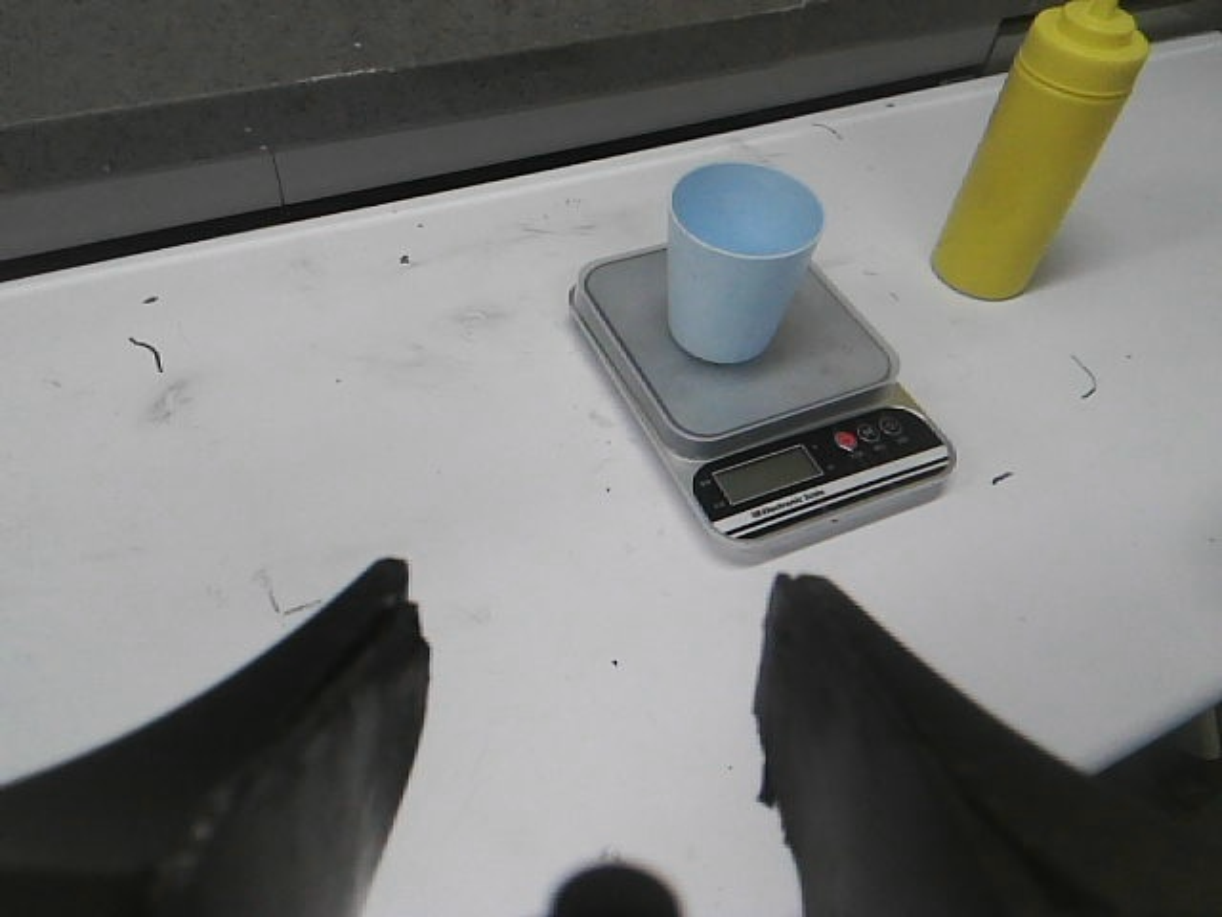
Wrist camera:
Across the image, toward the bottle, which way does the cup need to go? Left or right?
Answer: right
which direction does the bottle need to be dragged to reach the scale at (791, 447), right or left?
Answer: left
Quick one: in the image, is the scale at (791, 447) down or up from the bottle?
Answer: down
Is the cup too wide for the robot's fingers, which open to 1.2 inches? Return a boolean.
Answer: True
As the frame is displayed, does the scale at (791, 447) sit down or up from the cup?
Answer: down
